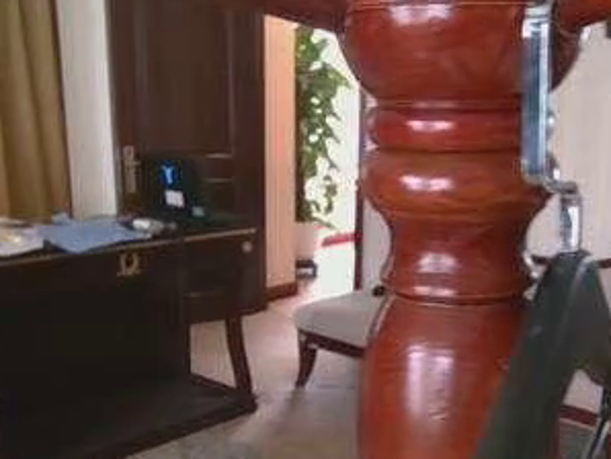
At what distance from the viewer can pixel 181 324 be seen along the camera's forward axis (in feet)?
11.541

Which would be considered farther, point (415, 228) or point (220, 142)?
point (220, 142)

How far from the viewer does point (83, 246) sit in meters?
2.789

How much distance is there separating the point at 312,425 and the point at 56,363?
1.015 m

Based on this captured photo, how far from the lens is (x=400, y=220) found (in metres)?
0.288

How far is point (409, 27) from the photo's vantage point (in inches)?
10.52

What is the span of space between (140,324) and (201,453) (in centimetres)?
64.5

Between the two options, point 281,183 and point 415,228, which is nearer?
point 415,228

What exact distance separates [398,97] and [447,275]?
0.210 feet

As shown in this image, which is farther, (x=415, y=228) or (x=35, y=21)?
(x=35, y=21)

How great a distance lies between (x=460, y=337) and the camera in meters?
0.287

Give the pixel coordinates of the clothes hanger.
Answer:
[443,240]

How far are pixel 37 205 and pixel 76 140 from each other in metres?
0.430

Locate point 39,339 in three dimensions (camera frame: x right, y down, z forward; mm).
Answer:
(-962, 409, 3072)

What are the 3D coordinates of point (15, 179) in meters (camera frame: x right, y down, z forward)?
(-1.569, -0.256, 4.732)

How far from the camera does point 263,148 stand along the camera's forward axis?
192.61 inches

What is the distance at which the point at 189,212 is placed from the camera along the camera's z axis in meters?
3.208

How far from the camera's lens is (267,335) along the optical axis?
456.3cm
